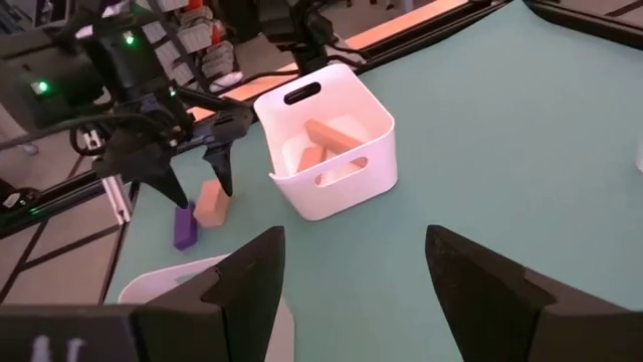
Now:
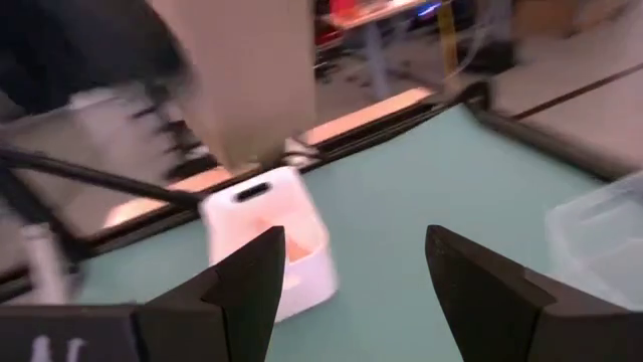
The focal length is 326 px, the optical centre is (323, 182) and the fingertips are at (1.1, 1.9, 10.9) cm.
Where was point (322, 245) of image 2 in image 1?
[391, 128]
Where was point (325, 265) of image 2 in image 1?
[391, 150]
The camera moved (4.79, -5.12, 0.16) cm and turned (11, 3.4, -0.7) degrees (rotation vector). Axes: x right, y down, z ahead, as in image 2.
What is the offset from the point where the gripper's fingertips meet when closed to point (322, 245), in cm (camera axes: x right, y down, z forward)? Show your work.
Same point in image 1: (391, 128)
Lens distortion: small
With the camera's turn undone = (391, 128) rotated by (-11, -3.4, 0.7) degrees = (371, 192)
Parallax in y = 192 − 245 = -53 px
Pixels from centre = 192 − 182 = 10 px
Depth = (focal length × move down − pixels from centre × move ahead) / parallax = (326 × (-5.12) − 10 × 0.16) / (-53) = (-1669.12 − 1.6) / (-53) = -1670.72 / (-53) = 31.5 cm
Right of the camera = (x − centre x) × depth / focal length = (322 − 323) × 31.5 / 326 = -0.1 cm
Down from the camera = (y − centre y) × depth / focal length = (245 − 182) × 31.5 / 326 = 6.1 cm
Offset = (right, down, depth) − fingertips = (-0.1, 6.1, 31.5) − (1.1, 1.9, 10.9) = (-1.2, 4.2, 20.6) cm
Would the fingertips close on that exact spot? no
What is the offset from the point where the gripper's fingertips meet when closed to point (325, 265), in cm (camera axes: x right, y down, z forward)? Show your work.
Same point in image 1: (391, 150)
Lens distortion: small
With the camera's turn undone = (391, 150) rotated by (-11, -3.4, 0.7) degrees = (371, 214)
Parallax in y = 214 − 265 = -51 px
Pixels from centre = 214 − 182 = 32 px
Depth = (focal length × move down − pixels from centre × move ahead) / parallax = (326 × (-5.12) − 32 × 0.16) / (-51) = (-1669.12 − 5.12) / (-51) = -1674.24 / (-51) = 32.8 cm
Right of the camera = (x − centre x) × depth / focal length = (325 − 323) × 32.8 / 326 = 0.2 cm
Down from the camera = (y − centre y) × depth / focal length = (265 − 182) × 32.8 / 326 = 8.4 cm
Offset = (right, down, depth) − fingertips = (0.2, 8.4, 32.8) − (1.1, 1.9, 10.9) = (-0.9, 6.5, 21.9) cm
Would the fingertips close on that exact spot? no
